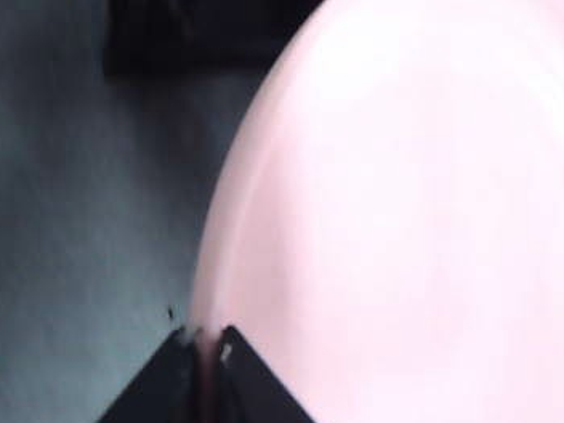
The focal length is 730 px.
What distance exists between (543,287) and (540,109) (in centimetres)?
4.9

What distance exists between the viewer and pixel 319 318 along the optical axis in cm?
14.7

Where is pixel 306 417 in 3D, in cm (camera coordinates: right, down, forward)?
(0.3, 2.6, 9.4)

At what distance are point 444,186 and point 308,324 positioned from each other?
0.06 m

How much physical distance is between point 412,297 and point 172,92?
0.21m

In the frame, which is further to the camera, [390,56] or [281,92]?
[390,56]

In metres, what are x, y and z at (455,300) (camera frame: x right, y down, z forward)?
(0.041, 0.021, 0.181)

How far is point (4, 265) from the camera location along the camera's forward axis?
303 mm

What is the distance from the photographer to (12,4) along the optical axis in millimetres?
324

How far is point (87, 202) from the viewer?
321 millimetres

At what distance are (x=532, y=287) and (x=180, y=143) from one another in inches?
7.26

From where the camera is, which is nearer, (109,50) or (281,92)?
(281,92)

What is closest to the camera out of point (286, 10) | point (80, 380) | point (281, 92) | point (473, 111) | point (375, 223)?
point (281, 92)

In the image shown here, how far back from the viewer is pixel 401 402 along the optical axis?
0.543 feet

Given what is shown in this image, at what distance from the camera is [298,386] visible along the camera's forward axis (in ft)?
0.47

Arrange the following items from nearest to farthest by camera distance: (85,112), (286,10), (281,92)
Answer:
1. (281,92)
2. (85,112)
3. (286,10)

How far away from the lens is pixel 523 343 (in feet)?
0.67

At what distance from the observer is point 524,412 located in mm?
203

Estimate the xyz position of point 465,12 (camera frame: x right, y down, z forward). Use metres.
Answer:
(0.043, -0.047, 0.176)

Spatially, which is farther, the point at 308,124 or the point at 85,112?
the point at 85,112

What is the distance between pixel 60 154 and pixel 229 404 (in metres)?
0.24

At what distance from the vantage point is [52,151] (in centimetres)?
31.9

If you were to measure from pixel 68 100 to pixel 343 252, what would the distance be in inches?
8.42
